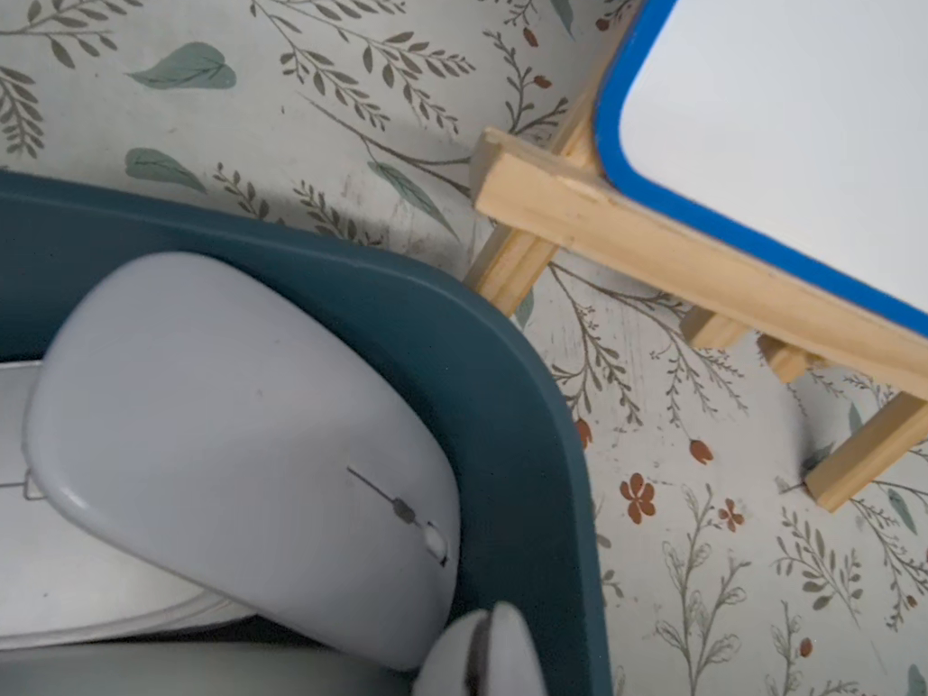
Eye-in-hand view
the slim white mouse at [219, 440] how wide 5.4cm
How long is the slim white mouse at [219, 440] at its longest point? 9.7cm
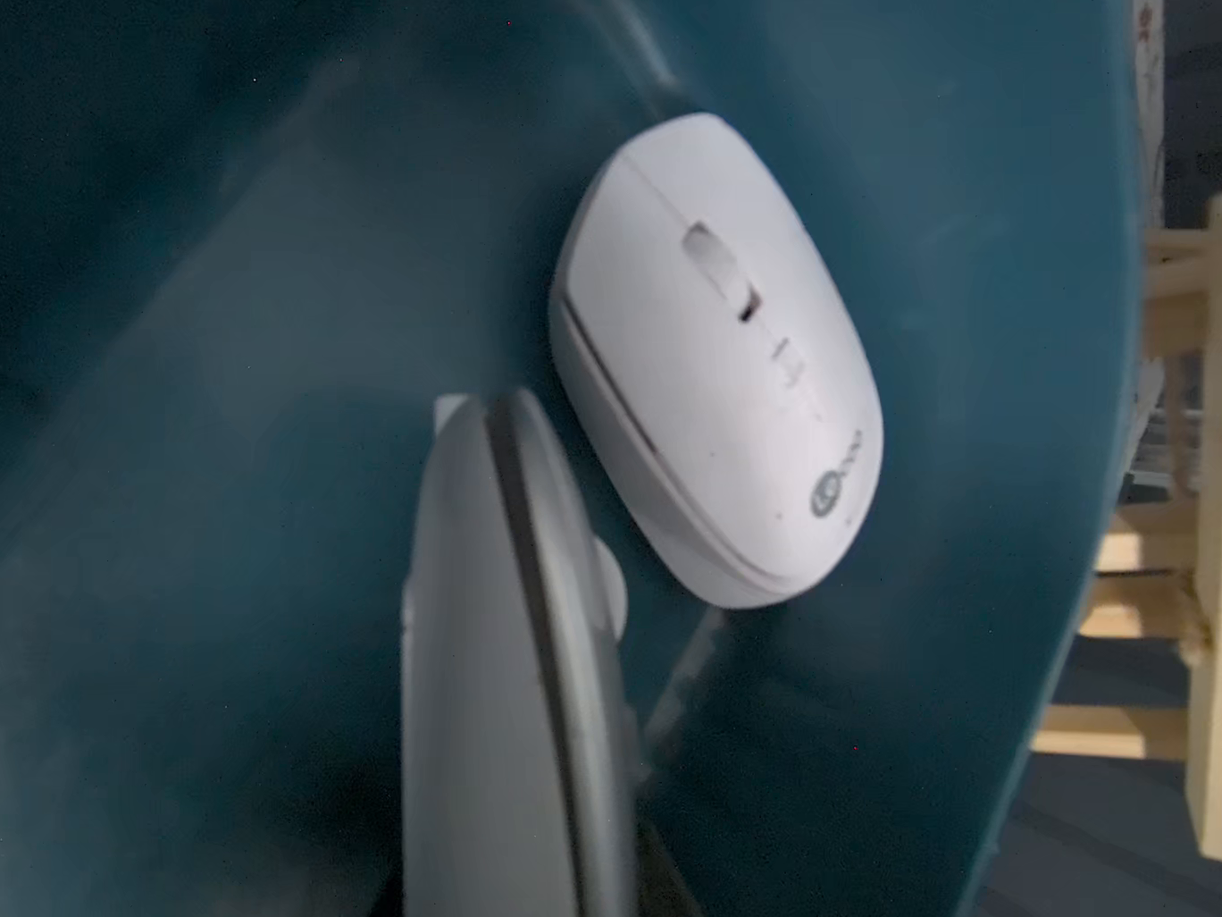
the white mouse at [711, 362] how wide 5.1cm
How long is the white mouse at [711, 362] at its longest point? 8.1cm
